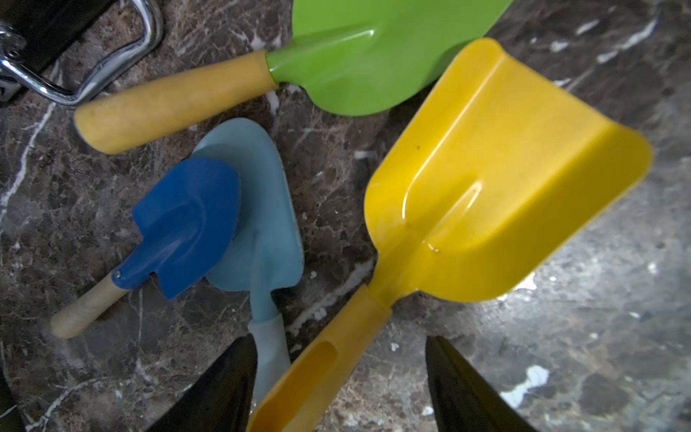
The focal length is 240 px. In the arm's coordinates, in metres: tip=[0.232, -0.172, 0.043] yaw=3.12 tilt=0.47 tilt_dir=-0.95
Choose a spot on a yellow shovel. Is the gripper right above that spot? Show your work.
Yellow shovel: pixel (486, 187)
Where the gripper would land: (342, 340)
Error right in the picture: about 0.055 m
Error up in the picture: about 0.058 m
Picture right, in the arm's axes = (cos(yaw), sin(yaw)) = (cos(3.12), sin(3.12)) = (-1.000, 0.022)
Picture up, in the arm's axes = (-sin(yaw), cos(yaw)) = (-0.022, -1.000)
Move = error right * picture right + error up * picture up = 0.055 * (-1.000, 0.022) + 0.058 * (-0.022, -1.000) = (-0.056, -0.057) m
New position = tip + move = (0.232, -0.172) + (-0.056, -0.057) = (0.176, -0.229) m
Distance to move = sqrt((-0.056)^2 + (-0.057)^2) = 0.080 m
Lined up (within 0.02 m)? 0.080 >= 0.02, so no
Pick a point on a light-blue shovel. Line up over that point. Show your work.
Light-blue shovel: pixel (261, 209)
Where the gripper would land: (342, 340)
Error right in the picture: about -0.047 m
Error up in the picture: about 0.048 m
Picture right, in the arm's axes = (cos(yaw), sin(yaw)) = (cos(3.12), sin(3.12)) = (-1.000, 0.022)
Picture up, in the arm's axes = (-sin(yaw), cos(yaw)) = (-0.022, -1.000)
Move = error right * picture right + error up * picture up = -0.047 * (-1.000, 0.022) + 0.048 * (-0.022, -1.000) = (0.046, -0.049) m
New position = tip + move = (0.232, -0.172) + (0.046, -0.049) = (0.278, -0.221) m
Distance to move = sqrt(0.046^2 + (-0.049)^2) = 0.067 m
Lined up to begin with (within 0.02 m)? 0.067 >= 0.02, so no
